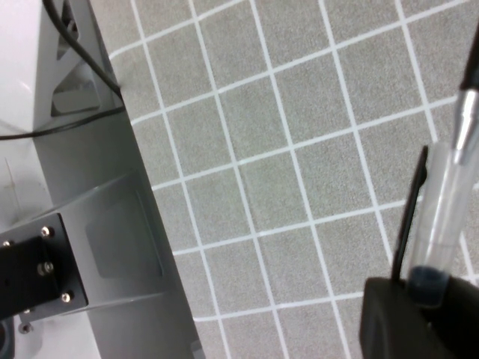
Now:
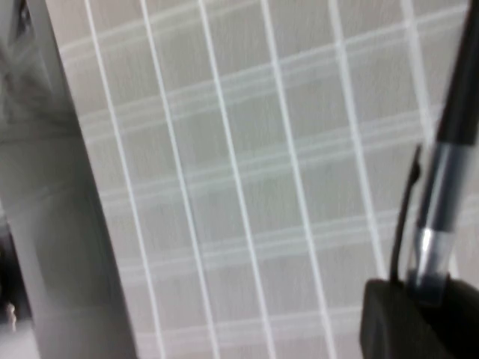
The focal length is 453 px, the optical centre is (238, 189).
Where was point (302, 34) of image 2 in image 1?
out of view
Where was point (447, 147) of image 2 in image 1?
moved
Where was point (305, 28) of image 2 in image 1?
out of view
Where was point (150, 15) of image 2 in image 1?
out of view
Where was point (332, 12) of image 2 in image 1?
out of view
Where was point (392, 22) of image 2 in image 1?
out of view
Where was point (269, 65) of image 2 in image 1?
out of view
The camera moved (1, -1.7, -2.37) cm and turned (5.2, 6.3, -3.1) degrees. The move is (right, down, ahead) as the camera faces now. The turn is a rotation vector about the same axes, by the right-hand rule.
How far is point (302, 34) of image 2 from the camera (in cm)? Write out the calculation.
Match in image 1: out of view, so can't triangulate
Depth ~ 28.6 cm
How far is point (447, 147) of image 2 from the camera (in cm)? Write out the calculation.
Match in image 1: it moved, so can't triangulate
Depth ~ 9.8 cm
